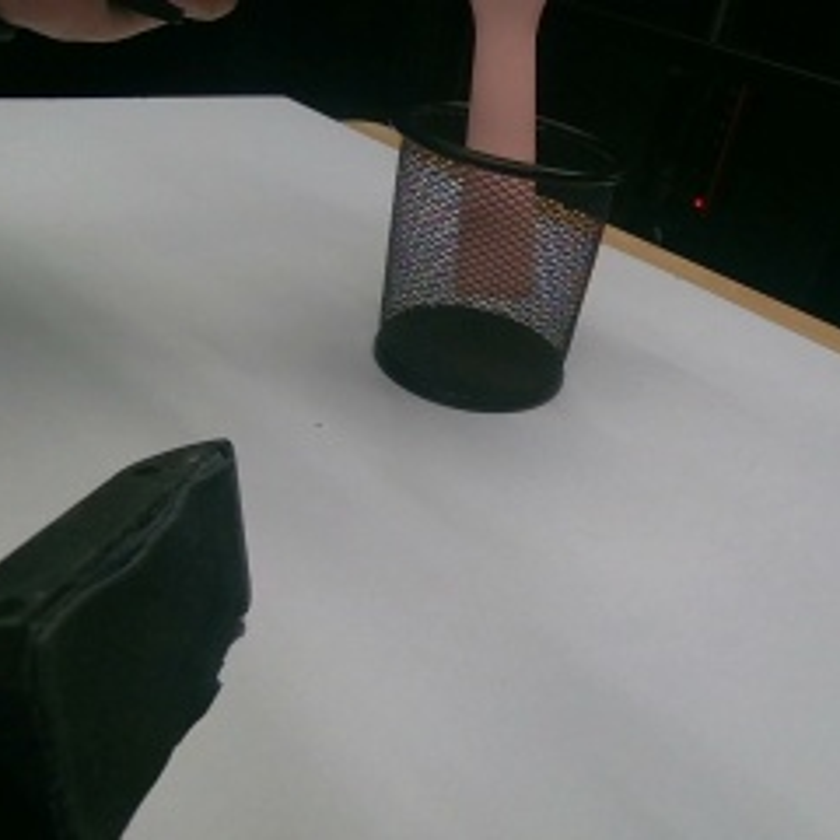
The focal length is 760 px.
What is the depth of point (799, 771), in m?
0.190
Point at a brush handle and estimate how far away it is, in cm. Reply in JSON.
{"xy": [498, 68], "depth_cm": 27.7}
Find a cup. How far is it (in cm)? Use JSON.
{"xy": [488, 264], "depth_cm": 27.1}
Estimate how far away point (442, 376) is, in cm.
29.5
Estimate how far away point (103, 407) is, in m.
0.255
